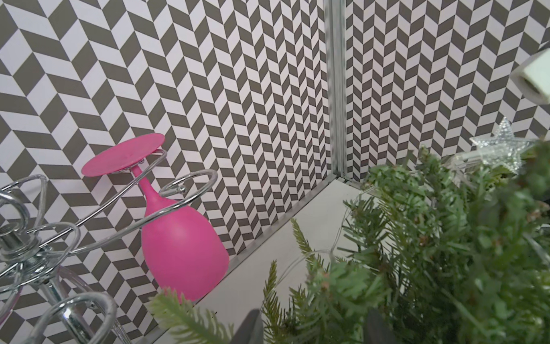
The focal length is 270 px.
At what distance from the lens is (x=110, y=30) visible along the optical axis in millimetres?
313

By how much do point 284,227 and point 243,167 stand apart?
175 millimetres

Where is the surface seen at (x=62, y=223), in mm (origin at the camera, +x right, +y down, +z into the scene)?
(-265, 59, 352)

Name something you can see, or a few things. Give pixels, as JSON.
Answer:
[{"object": "pink glass", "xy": [182, 243]}, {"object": "wire rack", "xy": [13, 238]}]

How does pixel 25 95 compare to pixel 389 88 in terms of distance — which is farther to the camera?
pixel 389 88

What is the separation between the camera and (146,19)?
0.332 meters

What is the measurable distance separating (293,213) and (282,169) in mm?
121

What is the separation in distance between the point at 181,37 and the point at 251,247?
43.2cm

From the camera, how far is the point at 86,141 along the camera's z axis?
344 mm

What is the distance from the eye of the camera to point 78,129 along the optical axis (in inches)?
13.10

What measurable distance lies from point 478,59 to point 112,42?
53.8cm

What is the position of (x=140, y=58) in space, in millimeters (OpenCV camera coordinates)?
(-173, -138, 344)

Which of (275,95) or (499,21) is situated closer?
(499,21)

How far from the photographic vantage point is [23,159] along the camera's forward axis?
31.2 cm

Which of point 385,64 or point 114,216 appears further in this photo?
point 385,64

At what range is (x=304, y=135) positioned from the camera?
642 millimetres

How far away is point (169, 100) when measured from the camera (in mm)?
394

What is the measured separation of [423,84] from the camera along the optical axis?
1.636 ft
